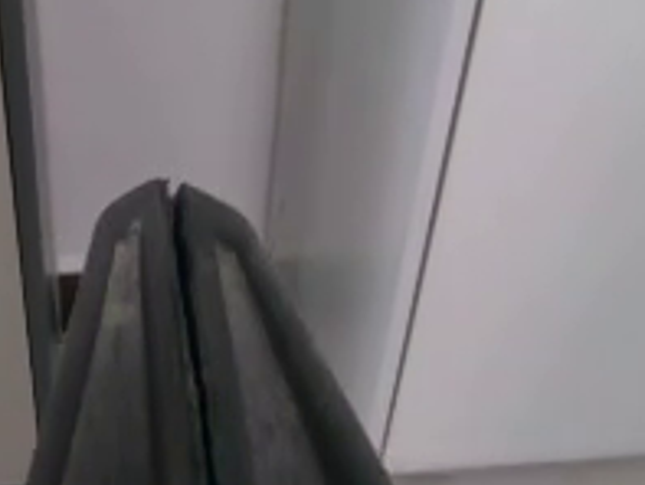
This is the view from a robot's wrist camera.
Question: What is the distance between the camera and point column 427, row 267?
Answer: 56.8 cm

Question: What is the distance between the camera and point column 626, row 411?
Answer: 67.6 cm

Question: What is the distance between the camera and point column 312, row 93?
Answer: 69.7 cm

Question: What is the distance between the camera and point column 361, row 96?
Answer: 59.4 cm

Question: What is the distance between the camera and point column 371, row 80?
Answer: 58.0 cm

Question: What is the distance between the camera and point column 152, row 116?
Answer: 79.6 cm

